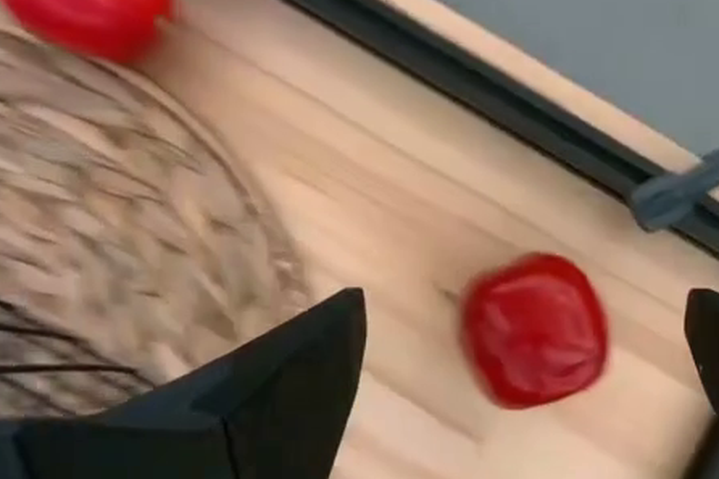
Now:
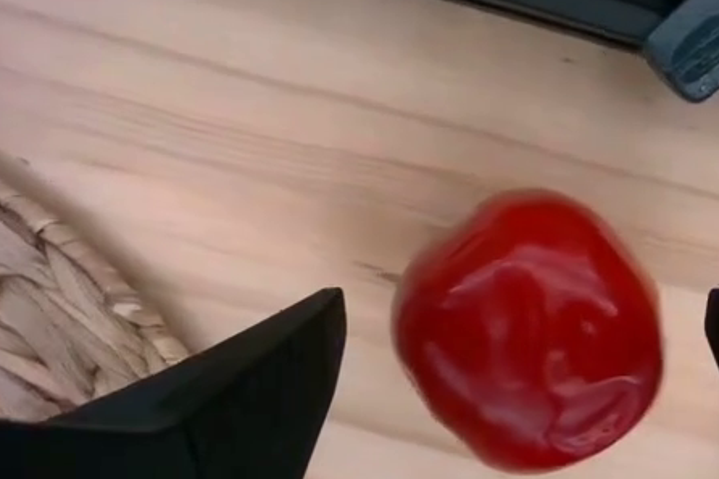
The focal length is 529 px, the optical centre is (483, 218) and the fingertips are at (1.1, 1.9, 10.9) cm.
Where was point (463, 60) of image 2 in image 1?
[524, 178]
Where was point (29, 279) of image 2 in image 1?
[236, 231]
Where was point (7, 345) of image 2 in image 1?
[204, 265]
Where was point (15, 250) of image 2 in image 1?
[235, 212]
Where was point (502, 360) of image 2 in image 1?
[520, 337]
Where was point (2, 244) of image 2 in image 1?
[230, 206]
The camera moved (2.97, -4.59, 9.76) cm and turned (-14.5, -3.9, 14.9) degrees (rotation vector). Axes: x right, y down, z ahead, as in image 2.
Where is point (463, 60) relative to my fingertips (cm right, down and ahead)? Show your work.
Same point in image 1: (524, 178)
Lens distortion: small
With the camera's turn undone = (524, 178) rotated by (14.5, 3.9, -14.9) degrees = (533, 23)
Parallax in x = 533 - 463 = 70 px
Pixels from centre = 533 - 483 = 50 px
Depth = (focal length * move right - pixels from centre * move ahead) / parallax = (529 * 2.97 - 50 * 9.76) / 70 = (1571.13 - 488) / 70 = 1083.13 / 70 = 15.5 cm
Right of the camera = (x - centre x) * depth / focal length = (463 - 483) * 15.5 / 529 = -0.6 cm
Down from the camera = (y - centre y) * depth / focal length = (60 - 218) * 15.5 / 529 = -4.6 cm
From the fingertips = (right, down, depth) - fingertips = (-0.6, -4.6, 15.5) - (1.1, 1.9, 10.9) = (-1.7, -6.5, 4.6) cm
Would closing now pinch that exact spot? no
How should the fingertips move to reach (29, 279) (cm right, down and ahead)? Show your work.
Same point in image 1: (236, 231)
Lens distortion: small
With the camera's turn undone = (236, 231) rotated by (14.5, 3.9, -14.9) degrees = (270, 156)
Parallax in x = 270 - 29 = 241 px
Pixels from centre = 270 - 483 = -213 px
Depth = (focal length * move right - pixels from centre * move ahead) / parallax = (529 * 2.97 - (-213) * 9.76) / 241 = (1571.13 - (-2078.88)) / 241 = 3650.01 / 241 = 15.1 cm
Right of the camera ≈ -13.1 cm
Down from the camera ≈ 1.8 cm
From the fingertips = (right, down, depth) - fingertips = (-13.1, 1.8, 15.1) - (1.1, 1.9, 10.9) = (-14.2, -0.1, 4.2) cm
Would closing now pinch that exact spot? no
